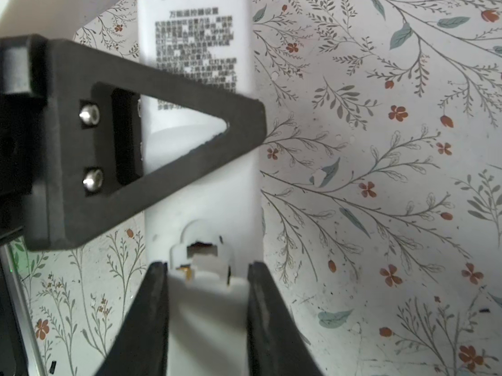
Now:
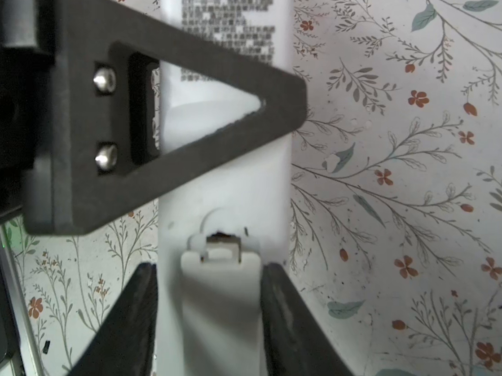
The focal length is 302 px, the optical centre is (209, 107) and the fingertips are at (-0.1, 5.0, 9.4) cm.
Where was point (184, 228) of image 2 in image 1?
[166, 239]
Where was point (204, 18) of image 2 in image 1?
[175, 55]
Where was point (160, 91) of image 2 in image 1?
[142, 119]
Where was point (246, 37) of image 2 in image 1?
[212, 69]
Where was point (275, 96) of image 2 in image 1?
[238, 119]
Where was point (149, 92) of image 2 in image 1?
[135, 121]
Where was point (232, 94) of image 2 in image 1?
[203, 119]
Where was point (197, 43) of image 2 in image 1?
[168, 78]
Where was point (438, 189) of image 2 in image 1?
[418, 199]
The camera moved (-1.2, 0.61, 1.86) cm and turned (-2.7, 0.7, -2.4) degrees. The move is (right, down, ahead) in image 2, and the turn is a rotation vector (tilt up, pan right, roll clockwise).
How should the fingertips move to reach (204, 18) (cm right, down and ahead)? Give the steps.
Match in image 1: (175, 55)
Lens distortion: small, but non-square pixels can throw off triangulation
Depth by eye ≈ 9.8 cm
Right of the camera ≈ -0.2 cm
Down from the camera ≈ -2.7 cm
Offset = (right, down, depth) − fingertips = (-0.2, -2.7, 9.8) − (-0.1, 5.0, 9.4) = (-0.1, -7.7, 0.4) cm
Would the fingertips close on that exact spot? no
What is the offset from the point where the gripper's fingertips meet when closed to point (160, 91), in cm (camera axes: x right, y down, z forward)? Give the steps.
Match in image 1: (142, 119)
Lens distortion: small
With the camera's turn undone = (142, 119) rotated by (2.7, -0.7, 2.4) degrees = (138, 102)
Parallax in x = 138 − 160 = -22 px
Pixels from centre = 138 − 209 = -71 px
Depth = (focal length × move right − pixels from centre × move ahead) / parallax = (302 × (-1.2) − (-71) × 1.86) / (-22) = (-362.4 − (-132.06)) / (-22) = -230.34 / (-22) = 10.5 cm
Right of the camera = (x − centre x) × depth / focal length = (160 − 209) × 10.5 / 302 = -1.7 cm
Down from the camera = (y − centre y) × depth / focal length = (91 − 107) × 10.5 / 302 = -0.6 cm
Offset = (right, down, depth) − fingertips = (-1.7, -0.6, 10.5) − (-0.1, 5.0, 9.4) = (-1.6, -5.6, 1.1) cm
Would the fingertips close on that exact spot? no
